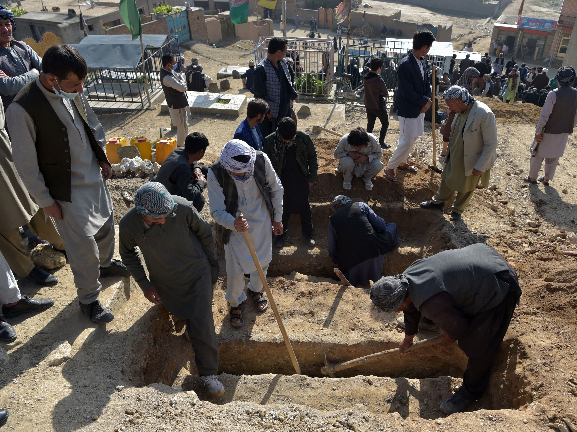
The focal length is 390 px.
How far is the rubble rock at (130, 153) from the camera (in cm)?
616.8
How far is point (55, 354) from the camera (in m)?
2.938
